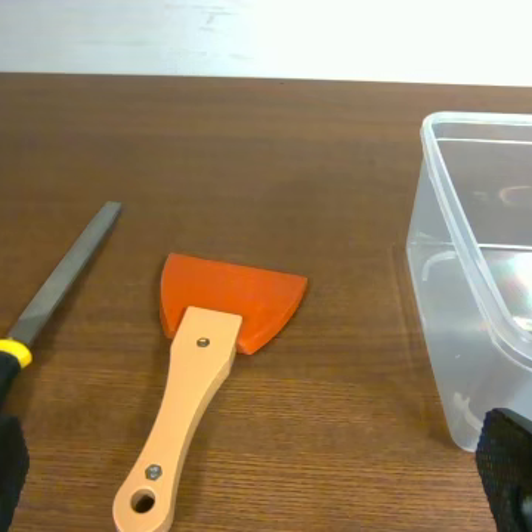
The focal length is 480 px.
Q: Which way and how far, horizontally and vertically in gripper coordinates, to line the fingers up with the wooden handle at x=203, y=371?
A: 28 mm to the left, then 90 mm down
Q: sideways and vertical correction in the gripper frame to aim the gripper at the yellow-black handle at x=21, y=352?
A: 129 mm to the left, then 86 mm down
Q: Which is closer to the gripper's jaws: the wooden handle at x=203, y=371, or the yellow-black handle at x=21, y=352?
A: wooden handle
